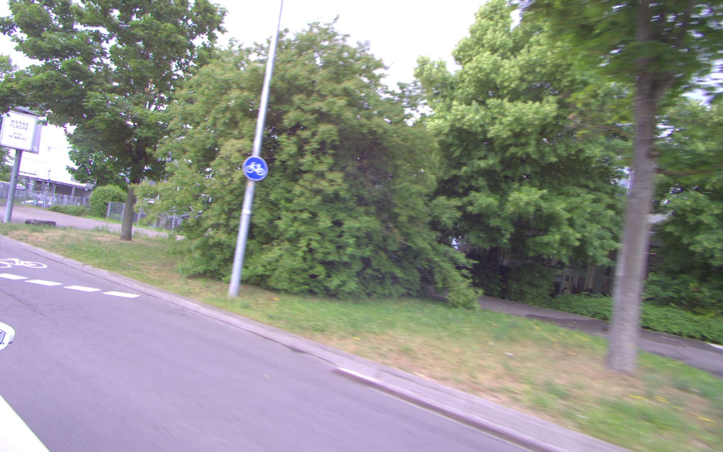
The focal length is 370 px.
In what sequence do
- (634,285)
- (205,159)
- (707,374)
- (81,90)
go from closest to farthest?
(634,285)
(707,374)
(205,159)
(81,90)

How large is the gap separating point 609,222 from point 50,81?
16.9 metres

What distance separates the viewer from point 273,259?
753cm

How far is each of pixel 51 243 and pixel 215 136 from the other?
624 centimetres

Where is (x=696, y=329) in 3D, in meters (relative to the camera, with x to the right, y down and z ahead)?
(9.61, 2.60, 10.73)

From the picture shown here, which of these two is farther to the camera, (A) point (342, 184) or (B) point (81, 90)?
(B) point (81, 90)

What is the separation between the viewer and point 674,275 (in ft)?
42.9

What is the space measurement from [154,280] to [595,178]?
13.5m

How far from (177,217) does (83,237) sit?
537 centimetres

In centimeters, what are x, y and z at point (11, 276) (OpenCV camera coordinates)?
(-615, 68, 651)

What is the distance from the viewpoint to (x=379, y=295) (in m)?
8.68

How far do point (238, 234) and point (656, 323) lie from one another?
40.0ft

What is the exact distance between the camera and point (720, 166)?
5064 millimetres

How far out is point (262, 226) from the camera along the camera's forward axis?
23.4 feet

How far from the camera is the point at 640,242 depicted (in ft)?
16.6

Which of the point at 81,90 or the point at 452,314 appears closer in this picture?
the point at 452,314

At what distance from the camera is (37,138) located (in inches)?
588

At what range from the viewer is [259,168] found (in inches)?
264

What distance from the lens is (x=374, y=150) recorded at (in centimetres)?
865

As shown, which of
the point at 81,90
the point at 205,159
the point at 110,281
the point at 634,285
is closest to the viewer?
the point at 634,285

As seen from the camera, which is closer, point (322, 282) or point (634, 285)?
point (634, 285)

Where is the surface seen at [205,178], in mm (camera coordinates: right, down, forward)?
(-3590, -1256, 8462)

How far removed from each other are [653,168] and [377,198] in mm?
4585
